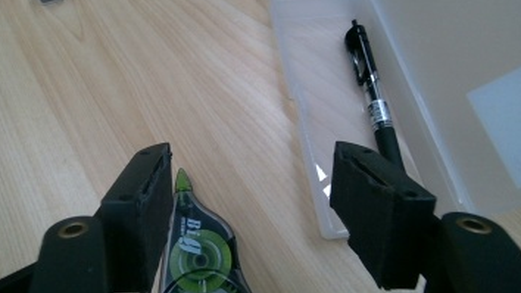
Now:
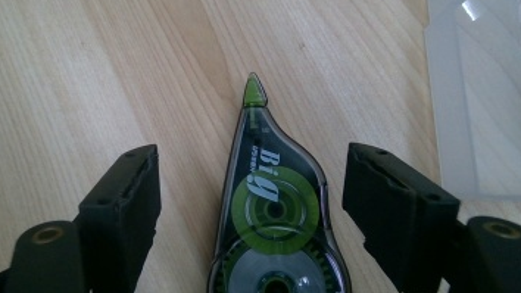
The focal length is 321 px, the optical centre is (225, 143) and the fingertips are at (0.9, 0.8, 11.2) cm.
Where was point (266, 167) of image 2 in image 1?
[191, 230]
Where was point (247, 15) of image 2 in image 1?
[178, 130]
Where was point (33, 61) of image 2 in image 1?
[28, 176]
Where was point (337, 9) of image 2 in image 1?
[238, 120]
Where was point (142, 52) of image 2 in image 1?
[106, 162]
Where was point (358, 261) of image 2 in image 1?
out of view
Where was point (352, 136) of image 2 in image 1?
[255, 203]
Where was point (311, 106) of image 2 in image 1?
[224, 186]
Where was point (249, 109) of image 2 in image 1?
[179, 193]
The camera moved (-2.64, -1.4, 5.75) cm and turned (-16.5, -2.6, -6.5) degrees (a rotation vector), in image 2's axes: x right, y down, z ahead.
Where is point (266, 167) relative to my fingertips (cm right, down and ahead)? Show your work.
In image 1: (191, 230)
Lens distortion: small
Without the rotation = (191, 230) rotated by (16.5, 2.6, 6.5) degrees = (202, 132)
Parallax in x = 202 − 266 = -64 px
Pixels from centre = 202 − 225 = -23 px
Depth = (focal length × move right − pixels from centre × move ahead) ÷ parallax = (321 × (-2.64) − (-23) × 5.75) ÷ (-64) = (-847.44 − (-132.25)) ÷ (-64) = -715.19 ÷ (-64) = 11.2 cm
Right of the camera = (x − centre x) × depth ÷ focal length = (266 − 225) × 11.2 ÷ 321 = 1.4 cm
Down from the camera = (y − centre y) × depth ÷ focal length = (167 − 143) × 11.2 ÷ 321 = 0.8 cm
From the fingertips = (right, down, depth) − fingertips = (1.4, 0.8, 11.2) − (0.9, 0.8, 11.2) = (0.5, 0.0, 0.0) cm
Between the fingers? yes
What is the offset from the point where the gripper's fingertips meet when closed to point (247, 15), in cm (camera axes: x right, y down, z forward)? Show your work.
In image 1: (178, 130)
Lens distortion: small
Without the rotation = (178, 130) rotated by (16.5, 2.6, 6.5) degrees = (198, 29)
Parallax in x = 198 − 247 = -49 px
Pixels from centre = 198 − 225 = -27 px
Depth = (focal length × move right − pixels from centre × move ahead) ÷ parallax = (321 × (-2.64) − (-27) × 5.75) ÷ (-49) = (-847.44 − (-155.25)) ÷ (-49) = -692.19 ÷ (-49) = 14.1 cm
Right of the camera = (x − centre x) × depth ÷ focal length = (247 − 225) × 14.1 ÷ 321 = 1.0 cm
Down from the camera = (y − centre y) × depth ÷ focal length = (15 − 143) × 14.1 ÷ 321 = -5.6 cm
From the fingertips = (right, down, depth) − fingertips = (1.0, -5.6, 14.1) − (0.9, 0.8, 11.2) = (0.1, -6.4, 2.9) cm
Between the fingers? no
